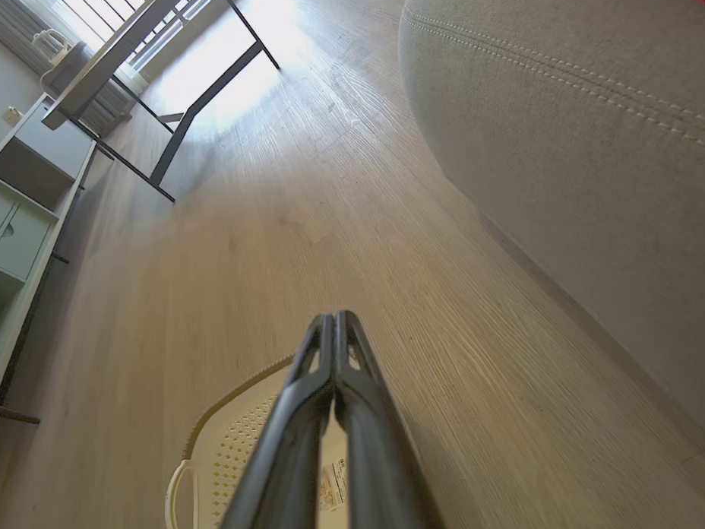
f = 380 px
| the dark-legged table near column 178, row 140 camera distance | 145 cm |
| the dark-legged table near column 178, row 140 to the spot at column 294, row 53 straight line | 58 cm |
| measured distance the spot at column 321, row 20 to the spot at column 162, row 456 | 162 cm |
